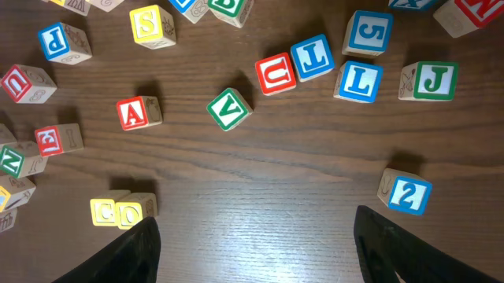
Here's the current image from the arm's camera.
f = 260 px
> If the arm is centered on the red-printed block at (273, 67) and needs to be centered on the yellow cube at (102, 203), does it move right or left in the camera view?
Left.
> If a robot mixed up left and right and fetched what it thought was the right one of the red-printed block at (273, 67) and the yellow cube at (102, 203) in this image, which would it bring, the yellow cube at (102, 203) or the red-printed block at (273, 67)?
The yellow cube.
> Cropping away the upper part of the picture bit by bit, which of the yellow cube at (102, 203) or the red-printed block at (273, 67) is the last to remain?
The yellow cube.
